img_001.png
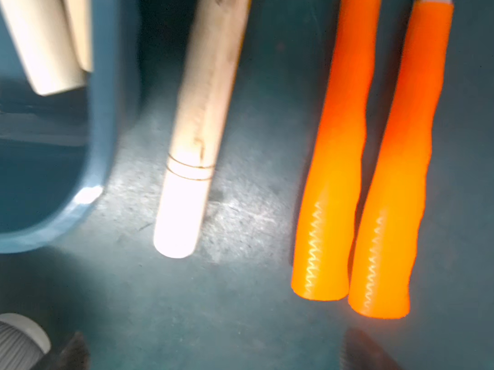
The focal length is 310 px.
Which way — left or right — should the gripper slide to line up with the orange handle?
right
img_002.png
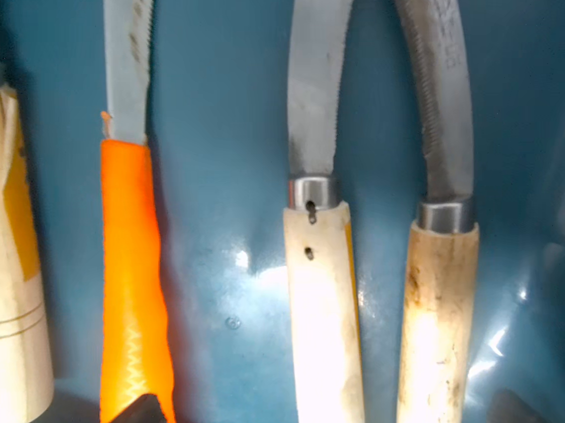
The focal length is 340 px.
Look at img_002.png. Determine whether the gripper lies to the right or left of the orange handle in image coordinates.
right
